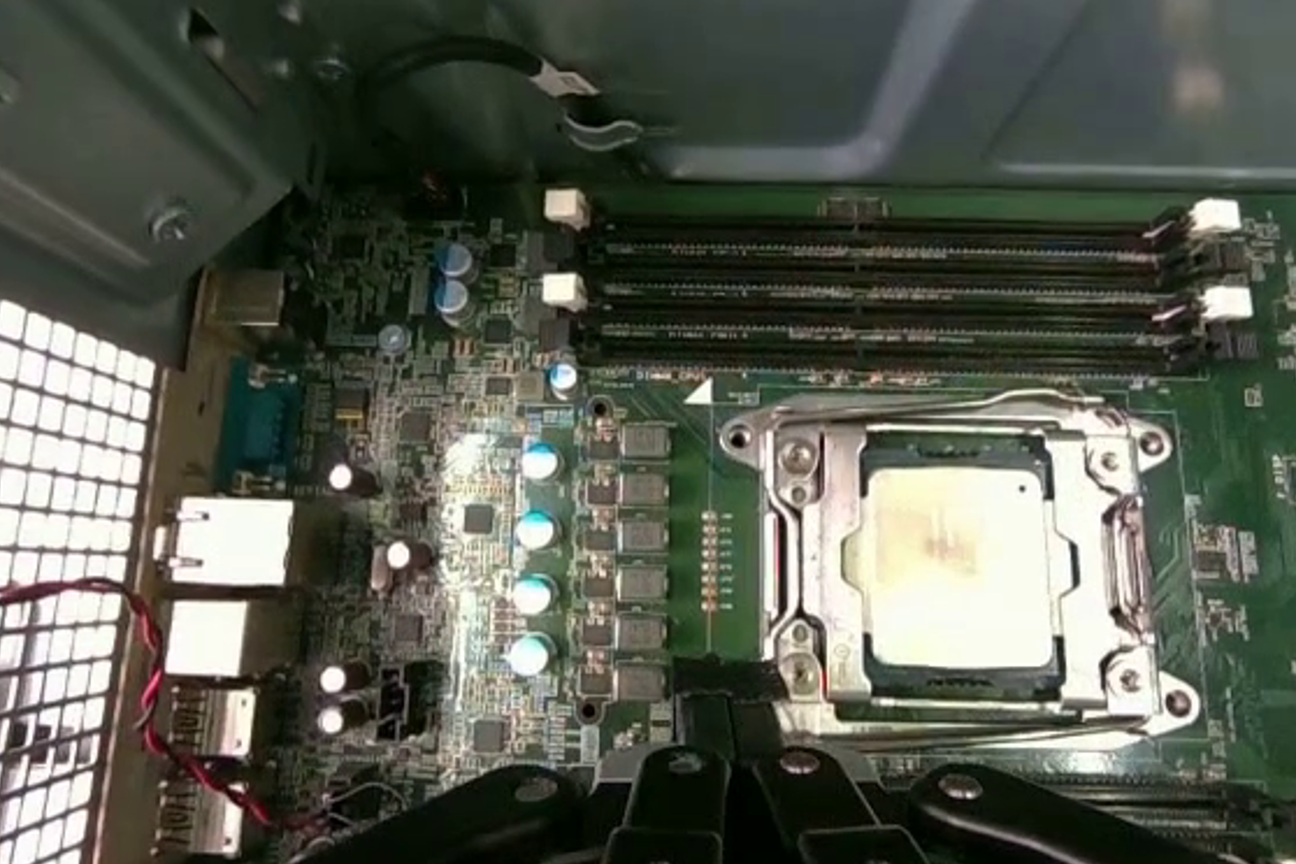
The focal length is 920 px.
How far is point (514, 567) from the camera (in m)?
0.204
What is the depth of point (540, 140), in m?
0.210
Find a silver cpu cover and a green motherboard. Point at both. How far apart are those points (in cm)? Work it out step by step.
Silver cpu cover: pixel (955, 577), depth: about 19.5 cm
Green motherboard: pixel (1280, 505), depth: about 20.5 cm
Gap across the image: about 7.8 cm
Depth gap = 20.5 - 19.5 = 1.0 cm
Distance = sqrt(gap across the image^2 + depth gap^2) = sqrt(7.8^2 + 1.0^2) = 7.9 cm
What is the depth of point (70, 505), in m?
0.154
